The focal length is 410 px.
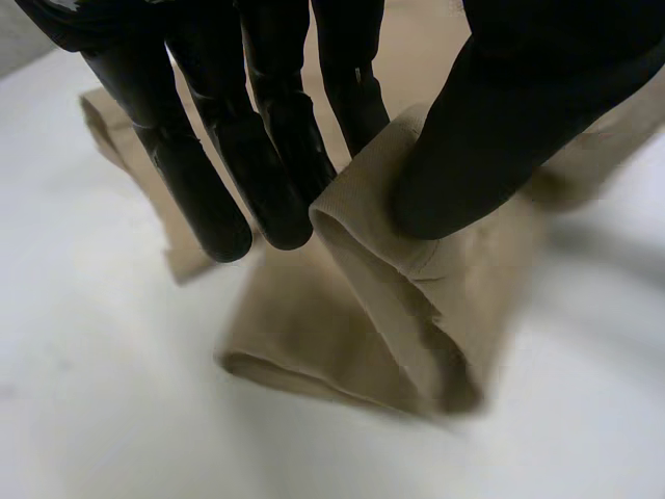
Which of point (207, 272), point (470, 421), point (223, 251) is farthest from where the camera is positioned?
point (207, 272)

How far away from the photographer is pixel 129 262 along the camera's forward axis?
319 millimetres

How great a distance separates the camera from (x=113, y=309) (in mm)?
294

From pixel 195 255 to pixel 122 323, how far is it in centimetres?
7.0

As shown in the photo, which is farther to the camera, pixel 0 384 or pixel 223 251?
pixel 0 384

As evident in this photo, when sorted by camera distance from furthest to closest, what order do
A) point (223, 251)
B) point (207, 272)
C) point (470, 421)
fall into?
point (207, 272) > point (470, 421) > point (223, 251)

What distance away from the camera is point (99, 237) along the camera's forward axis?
1.132 feet

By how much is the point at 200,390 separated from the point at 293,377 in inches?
2.32

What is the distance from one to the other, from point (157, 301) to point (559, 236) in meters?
0.277

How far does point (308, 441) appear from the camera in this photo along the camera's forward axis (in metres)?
0.220

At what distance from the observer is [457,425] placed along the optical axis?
212 millimetres

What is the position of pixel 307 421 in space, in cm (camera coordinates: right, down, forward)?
(-1.5, 9.4, 22.6)

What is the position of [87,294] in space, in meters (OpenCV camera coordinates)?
(-0.187, 0.032, 0.308)

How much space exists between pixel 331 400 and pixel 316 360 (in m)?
0.026

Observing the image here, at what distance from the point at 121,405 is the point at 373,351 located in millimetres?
159

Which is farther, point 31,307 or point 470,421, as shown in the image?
point 31,307

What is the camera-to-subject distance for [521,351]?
8.92 inches

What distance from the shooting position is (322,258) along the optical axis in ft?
0.947

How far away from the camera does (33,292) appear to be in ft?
1.055

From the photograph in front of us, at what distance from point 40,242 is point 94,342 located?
0.468ft

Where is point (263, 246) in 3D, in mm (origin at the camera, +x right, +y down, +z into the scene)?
(-52, -4, 301)

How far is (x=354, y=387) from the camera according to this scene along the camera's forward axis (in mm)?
229

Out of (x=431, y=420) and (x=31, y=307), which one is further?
(x=31, y=307)
